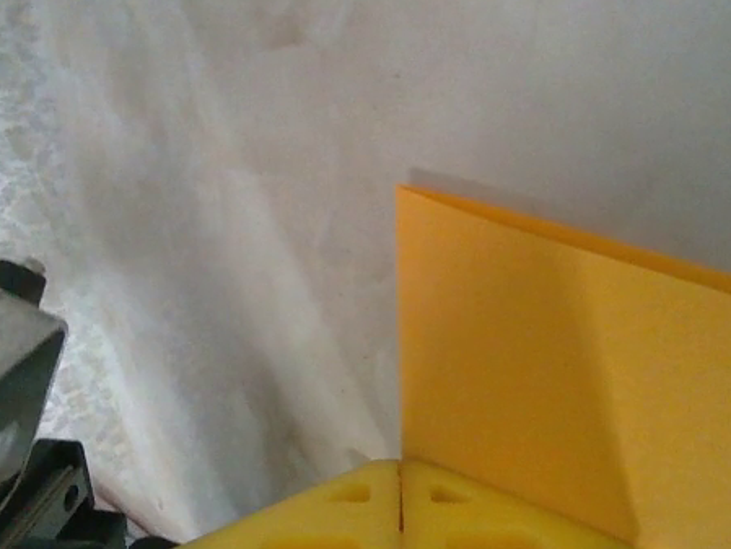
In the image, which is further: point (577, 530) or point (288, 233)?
point (288, 233)

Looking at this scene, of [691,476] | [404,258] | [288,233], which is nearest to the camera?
[691,476]

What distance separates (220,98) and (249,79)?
1.2 cm

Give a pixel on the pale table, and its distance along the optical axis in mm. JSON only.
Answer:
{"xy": [608, 17], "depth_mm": 53}

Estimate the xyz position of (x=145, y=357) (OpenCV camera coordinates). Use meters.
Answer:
(-0.063, 0.024, 0.188)

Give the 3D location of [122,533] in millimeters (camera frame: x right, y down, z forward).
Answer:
(-62, 66, 168)

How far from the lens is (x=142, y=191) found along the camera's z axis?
0.153 metres

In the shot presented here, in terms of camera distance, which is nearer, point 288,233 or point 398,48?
point 398,48

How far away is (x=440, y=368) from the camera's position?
0.262 ft

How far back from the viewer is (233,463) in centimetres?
15.5

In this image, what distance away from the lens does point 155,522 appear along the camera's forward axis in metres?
0.235

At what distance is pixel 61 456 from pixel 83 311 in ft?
0.289

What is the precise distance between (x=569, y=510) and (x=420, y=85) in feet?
0.167

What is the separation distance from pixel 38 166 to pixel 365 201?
0.606 feet

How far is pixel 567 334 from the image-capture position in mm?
64

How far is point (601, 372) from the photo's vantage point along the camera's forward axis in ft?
0.203

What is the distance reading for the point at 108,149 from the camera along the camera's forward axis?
0.538ft

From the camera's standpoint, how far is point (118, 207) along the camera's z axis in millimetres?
171
